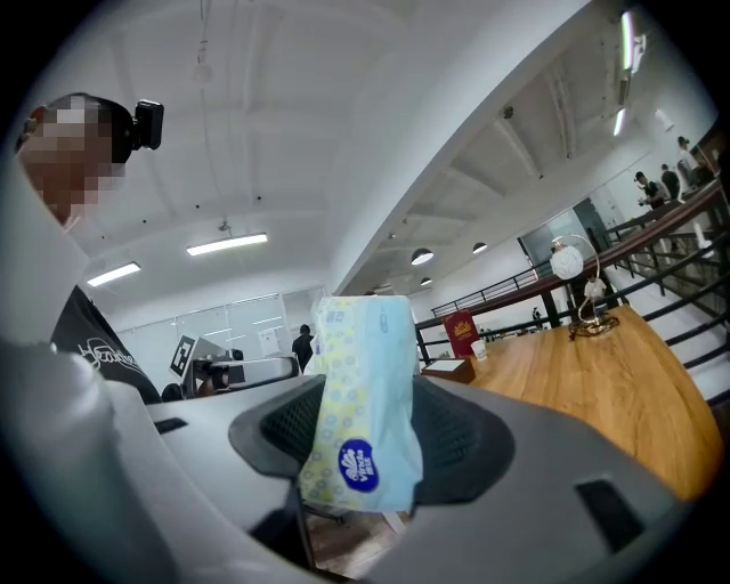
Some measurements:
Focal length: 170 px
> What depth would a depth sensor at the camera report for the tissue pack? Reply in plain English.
It's 0.08 metres away.
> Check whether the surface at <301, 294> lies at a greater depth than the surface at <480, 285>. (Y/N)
N
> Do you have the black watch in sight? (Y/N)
N
